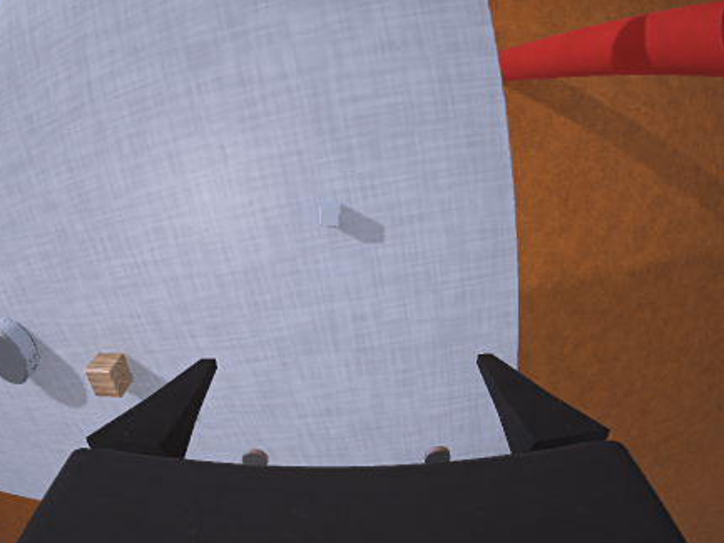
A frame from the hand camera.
**Question:** So how far away from us is the can near [10, 351] in this picture (mm)?
**Answer:** The depth is 370 mm.

**Question:** What's the range from the camera to the block near [109, 375] (mm)?
**Answer:** 376 mm from the camera.

**Question:** How far is it from the block near [109, 375] over to the can near [10, 351] (mm)?
**Answer:** About 157 mm.

